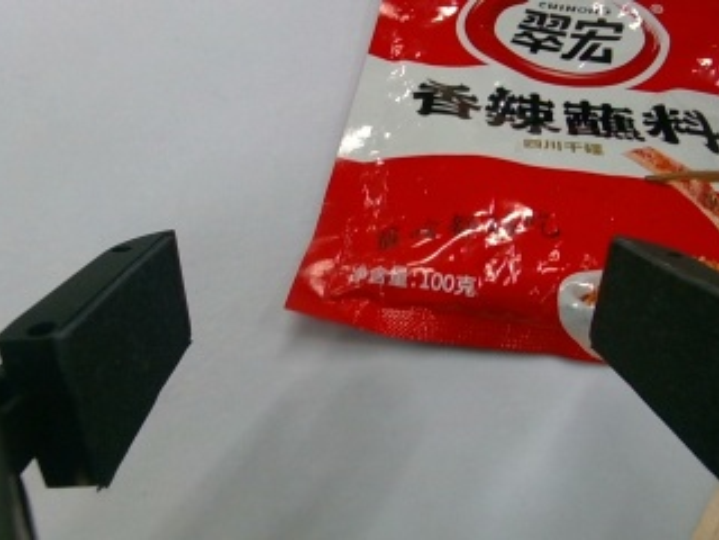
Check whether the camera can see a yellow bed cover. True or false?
False
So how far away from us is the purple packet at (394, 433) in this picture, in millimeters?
No purple packet in view, so I can't say.
hey which is further back, the packet at (556, 169) or the surface at (73, 149)
The surface at (73, 149)
Along the viewing direction, how far away is the surface at (167, 208), in millimeters?
176 mm
Please report the distance between the lens and the surface at (706, 201). (Unit: millimeters)
151 mm
